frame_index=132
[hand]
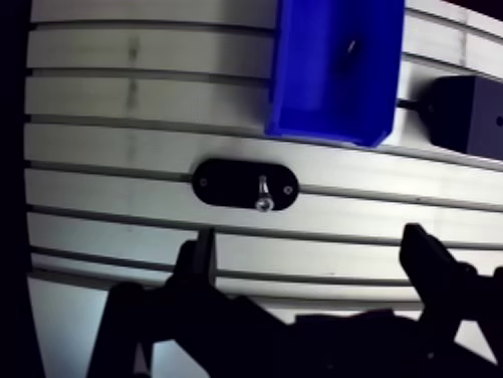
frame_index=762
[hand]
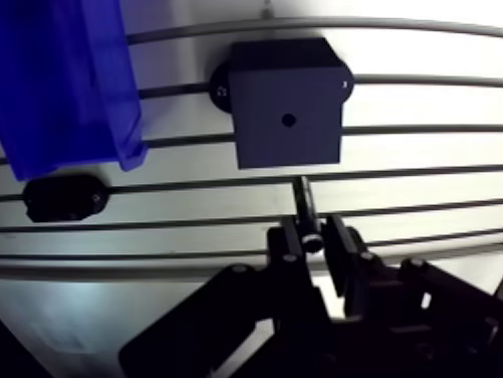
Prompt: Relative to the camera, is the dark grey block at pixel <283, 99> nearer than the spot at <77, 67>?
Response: Yes

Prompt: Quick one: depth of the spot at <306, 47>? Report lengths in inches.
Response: Around 10.6 inches

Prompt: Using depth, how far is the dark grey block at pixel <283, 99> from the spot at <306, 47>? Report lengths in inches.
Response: Around 2.2 inches

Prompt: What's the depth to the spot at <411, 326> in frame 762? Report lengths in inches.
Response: Around 3.5 inches

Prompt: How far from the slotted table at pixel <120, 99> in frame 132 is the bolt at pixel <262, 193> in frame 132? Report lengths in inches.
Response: Around 6.6 inches

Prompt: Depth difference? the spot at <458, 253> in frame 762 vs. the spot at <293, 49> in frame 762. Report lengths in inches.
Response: Around 6.7 inches

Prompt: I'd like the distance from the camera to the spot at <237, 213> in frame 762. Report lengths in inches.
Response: Around 15.6 inches

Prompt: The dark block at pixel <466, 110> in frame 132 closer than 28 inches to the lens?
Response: Yes

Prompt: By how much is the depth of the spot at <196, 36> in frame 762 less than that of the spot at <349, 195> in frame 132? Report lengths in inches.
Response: 4.3 inches

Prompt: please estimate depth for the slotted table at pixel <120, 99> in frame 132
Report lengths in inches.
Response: Around 14.2 inches

